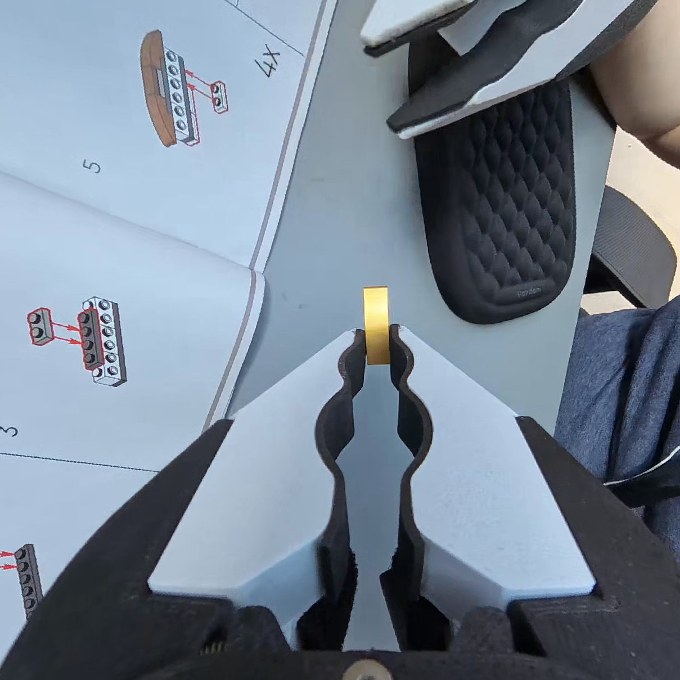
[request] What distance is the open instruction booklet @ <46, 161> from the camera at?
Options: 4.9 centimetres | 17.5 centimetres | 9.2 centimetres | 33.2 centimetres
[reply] 17.5 centimetres
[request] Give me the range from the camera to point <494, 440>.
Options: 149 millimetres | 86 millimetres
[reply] 86 millimetres
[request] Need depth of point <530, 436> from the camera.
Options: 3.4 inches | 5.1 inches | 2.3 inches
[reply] 3.4 inches
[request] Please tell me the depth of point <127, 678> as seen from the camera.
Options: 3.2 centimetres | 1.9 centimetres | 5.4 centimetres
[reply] 5.4 centimetres
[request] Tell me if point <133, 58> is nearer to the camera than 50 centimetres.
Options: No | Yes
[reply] Yes
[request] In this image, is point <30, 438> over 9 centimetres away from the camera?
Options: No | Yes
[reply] Yes
